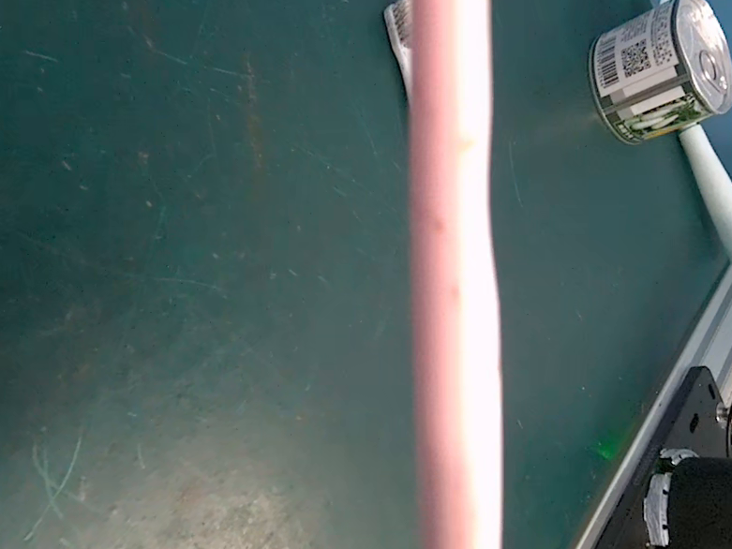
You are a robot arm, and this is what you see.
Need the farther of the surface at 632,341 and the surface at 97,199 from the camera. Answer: surface at 632,341
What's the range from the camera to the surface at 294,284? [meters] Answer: 0.233
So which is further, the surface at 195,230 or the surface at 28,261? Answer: surface at 195,230
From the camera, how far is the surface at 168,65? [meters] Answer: 0.215
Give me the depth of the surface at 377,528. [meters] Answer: 0.242
